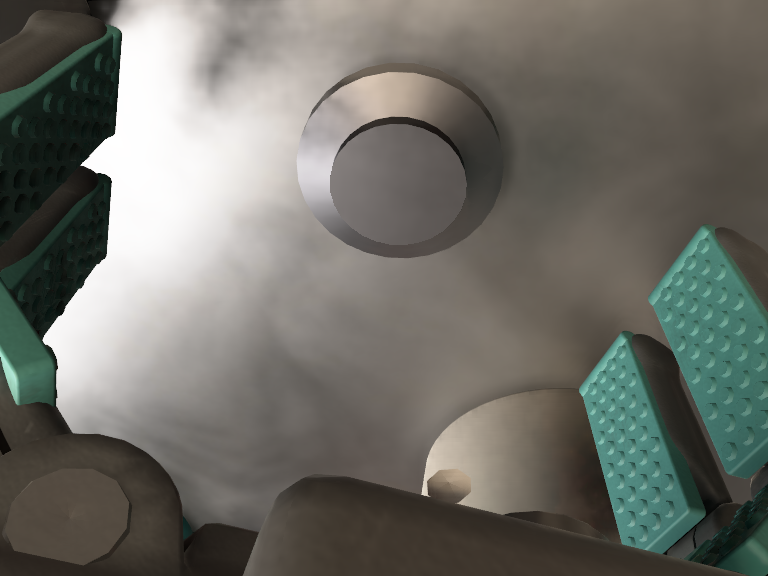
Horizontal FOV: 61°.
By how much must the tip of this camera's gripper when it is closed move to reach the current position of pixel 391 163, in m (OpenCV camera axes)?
(0.000, -0.018, 0.014)

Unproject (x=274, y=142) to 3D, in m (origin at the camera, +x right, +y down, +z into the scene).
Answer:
(-0.027, -0.036, 0.163)

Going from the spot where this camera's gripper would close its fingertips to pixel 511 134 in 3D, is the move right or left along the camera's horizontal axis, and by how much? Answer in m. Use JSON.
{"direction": "right", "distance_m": 0.029}

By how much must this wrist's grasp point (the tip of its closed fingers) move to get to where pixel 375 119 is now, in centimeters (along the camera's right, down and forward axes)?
(-0.3, -2.8, 1.2)

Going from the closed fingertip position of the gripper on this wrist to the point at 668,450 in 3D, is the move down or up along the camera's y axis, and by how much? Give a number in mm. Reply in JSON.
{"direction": "down", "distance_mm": 40}

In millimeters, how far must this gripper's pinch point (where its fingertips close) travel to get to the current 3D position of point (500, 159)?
38

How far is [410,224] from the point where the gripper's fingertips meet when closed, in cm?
2.5

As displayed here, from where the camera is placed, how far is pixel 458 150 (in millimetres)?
151

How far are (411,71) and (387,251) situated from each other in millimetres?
48

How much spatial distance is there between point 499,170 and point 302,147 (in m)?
0.05

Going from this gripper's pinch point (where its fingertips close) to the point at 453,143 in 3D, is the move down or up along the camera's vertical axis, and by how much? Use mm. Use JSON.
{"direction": "up", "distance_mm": 23}

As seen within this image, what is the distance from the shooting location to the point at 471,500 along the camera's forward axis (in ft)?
0.60

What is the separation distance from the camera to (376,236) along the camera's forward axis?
162 mm

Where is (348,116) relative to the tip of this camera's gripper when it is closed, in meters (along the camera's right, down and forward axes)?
(-0.009, -0.029, 0.013)

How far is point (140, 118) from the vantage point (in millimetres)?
161

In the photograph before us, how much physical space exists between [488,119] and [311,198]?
0.05 metres

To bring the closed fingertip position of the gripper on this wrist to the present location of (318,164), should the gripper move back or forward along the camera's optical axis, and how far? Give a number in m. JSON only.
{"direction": "forward", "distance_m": 0.021}

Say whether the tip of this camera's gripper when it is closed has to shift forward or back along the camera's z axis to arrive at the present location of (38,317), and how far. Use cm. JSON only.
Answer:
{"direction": "back", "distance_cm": 2.2}

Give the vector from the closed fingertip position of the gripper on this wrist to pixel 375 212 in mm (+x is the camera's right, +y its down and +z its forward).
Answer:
(-3, -8, 22)

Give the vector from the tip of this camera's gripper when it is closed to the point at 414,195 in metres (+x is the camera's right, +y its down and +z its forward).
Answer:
(0.006, -0.011, 0.019)
